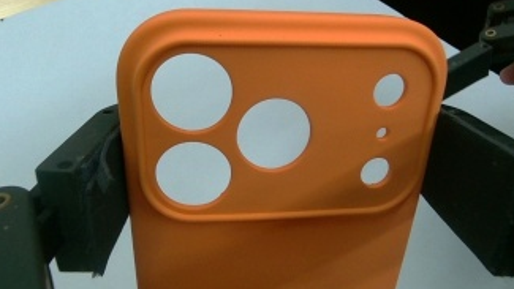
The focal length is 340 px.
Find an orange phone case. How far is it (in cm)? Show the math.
Position in the image: (288, 210)
Edge pixels: (125, 157), (427, 157)
Size in the image = 427 - 125 = 302 px
Physical size: about 7.0 cm
Distance = focal length * physical size / size in the image = 340 * 7.0 / 302 = 7.9 cm
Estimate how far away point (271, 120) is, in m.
0.312
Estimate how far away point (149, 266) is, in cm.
8.3
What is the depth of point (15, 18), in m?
0.317
